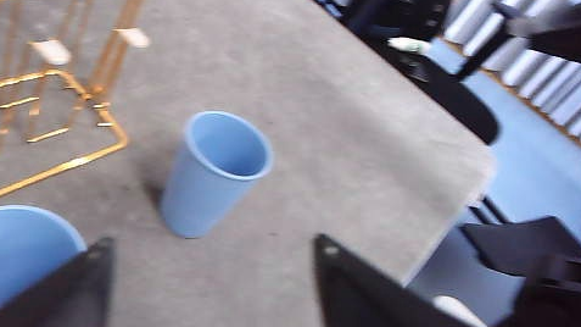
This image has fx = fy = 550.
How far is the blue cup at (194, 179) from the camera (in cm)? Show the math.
True span ≈ 12.3 cm
Edge pixels: (161, 213), (250, 124)
Span in the image = √((250 - 161)² + (213 - 124)²) = 126 px
Distance = focal length × true span / span in the image = 550 × 12.3 / 126 = 53.7 cm
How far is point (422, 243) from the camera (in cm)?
67.9
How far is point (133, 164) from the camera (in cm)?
57.8
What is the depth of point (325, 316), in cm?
12.0
